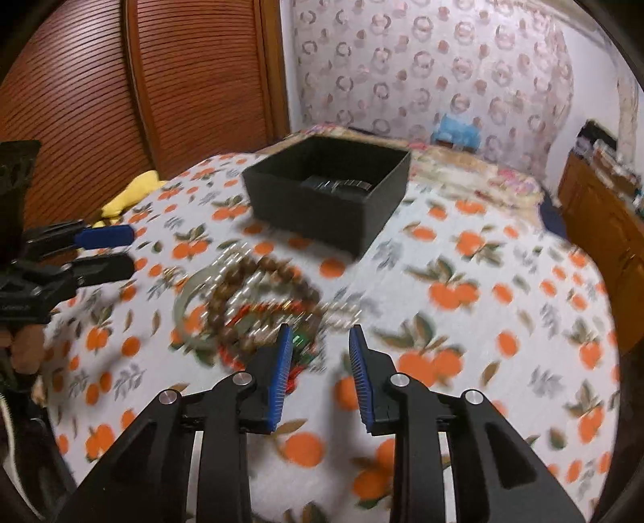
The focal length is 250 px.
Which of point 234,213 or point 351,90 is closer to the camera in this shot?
point 234,213

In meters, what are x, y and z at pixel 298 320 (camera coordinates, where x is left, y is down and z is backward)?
(0.014, 0.030, -0.152)

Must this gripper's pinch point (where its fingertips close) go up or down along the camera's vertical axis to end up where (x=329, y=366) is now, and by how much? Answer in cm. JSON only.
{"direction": "down", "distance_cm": 2.2}

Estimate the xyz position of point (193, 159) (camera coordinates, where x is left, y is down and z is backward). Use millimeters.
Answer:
(540, -477, -874)

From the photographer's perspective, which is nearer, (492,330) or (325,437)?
(325,437)

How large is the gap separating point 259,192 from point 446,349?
0.665 ft

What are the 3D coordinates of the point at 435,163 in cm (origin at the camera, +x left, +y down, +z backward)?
(-54.5, -51.3, -101.4)

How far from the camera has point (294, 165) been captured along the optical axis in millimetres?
275

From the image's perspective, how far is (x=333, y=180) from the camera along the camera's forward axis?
0.989ft

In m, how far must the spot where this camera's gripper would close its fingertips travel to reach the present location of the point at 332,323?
0.038

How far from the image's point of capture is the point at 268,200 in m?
0.220

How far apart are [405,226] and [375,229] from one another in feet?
0.141

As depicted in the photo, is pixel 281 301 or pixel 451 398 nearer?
pixel 451 398

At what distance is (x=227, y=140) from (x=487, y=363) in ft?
4.067

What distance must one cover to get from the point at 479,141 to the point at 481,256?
189.0 cm

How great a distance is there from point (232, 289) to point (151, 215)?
0.807 feet

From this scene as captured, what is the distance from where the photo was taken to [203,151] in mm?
904

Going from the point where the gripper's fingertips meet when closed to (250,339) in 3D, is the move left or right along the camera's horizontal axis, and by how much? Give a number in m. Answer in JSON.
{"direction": "left", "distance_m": 0.043}

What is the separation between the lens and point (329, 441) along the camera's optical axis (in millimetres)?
113

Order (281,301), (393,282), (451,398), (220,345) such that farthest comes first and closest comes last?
(393,282)
(281,301)
(220,345)
(451,398)

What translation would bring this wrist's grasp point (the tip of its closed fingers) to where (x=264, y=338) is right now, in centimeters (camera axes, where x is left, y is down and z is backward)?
(3.5, 0.4, -1.5)

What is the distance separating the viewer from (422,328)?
15.7cm

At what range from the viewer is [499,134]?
1301mm

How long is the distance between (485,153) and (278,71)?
183.7 cm

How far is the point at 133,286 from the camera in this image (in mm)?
203

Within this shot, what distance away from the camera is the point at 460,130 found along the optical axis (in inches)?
56.51

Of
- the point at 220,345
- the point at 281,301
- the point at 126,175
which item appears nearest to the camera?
the point at 220,345
